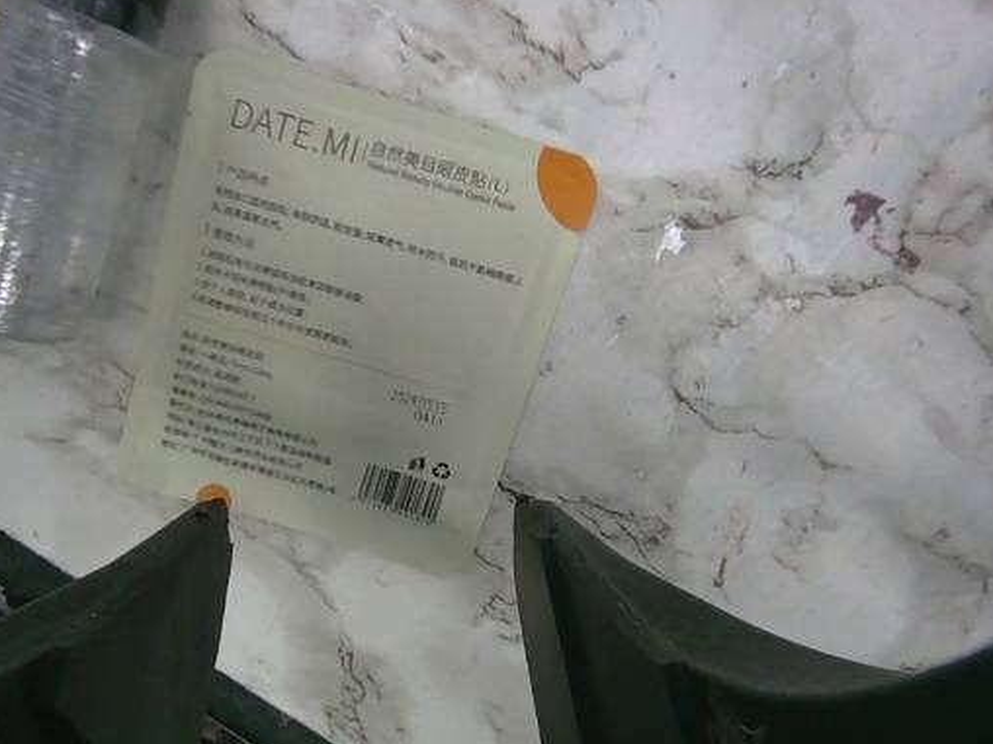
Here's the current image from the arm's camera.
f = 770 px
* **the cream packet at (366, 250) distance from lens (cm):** 18.9
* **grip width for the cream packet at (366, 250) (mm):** 99
